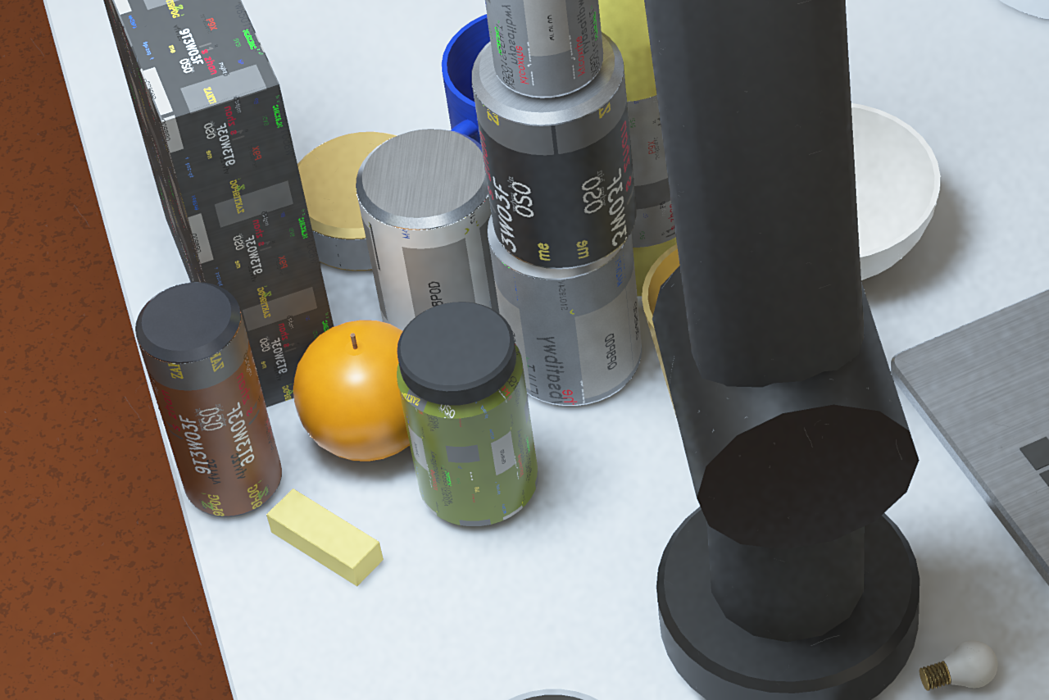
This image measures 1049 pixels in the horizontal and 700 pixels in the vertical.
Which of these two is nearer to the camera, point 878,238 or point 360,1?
point 878,238

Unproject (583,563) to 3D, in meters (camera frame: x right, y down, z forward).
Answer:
(0.030, 0.109, 1.332)

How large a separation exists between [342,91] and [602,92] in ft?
1.217

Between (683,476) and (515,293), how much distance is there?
13.2 centimetres

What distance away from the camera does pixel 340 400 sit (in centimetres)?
134.0

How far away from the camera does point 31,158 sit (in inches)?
102.45

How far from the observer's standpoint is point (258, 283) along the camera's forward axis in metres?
1.349

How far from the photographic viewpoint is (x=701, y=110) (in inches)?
38.84

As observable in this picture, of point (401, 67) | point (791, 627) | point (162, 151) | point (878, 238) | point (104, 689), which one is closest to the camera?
point (791, 627)

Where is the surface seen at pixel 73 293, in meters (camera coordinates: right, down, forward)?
(-0.430, -0.054, 2.475)

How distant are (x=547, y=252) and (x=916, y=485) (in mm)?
229

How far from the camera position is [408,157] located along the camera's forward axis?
4.526 ft

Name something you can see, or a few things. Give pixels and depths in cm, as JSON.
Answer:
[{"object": "box", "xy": [226, 170], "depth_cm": 128.5}, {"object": "can", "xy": [558, 165], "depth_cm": 125.6}]

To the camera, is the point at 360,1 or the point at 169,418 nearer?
the point at 169,418

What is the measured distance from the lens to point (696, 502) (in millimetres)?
1350

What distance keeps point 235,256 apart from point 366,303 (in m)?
0.148

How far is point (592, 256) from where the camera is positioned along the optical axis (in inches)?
51.51

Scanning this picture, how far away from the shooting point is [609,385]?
1.391 meters
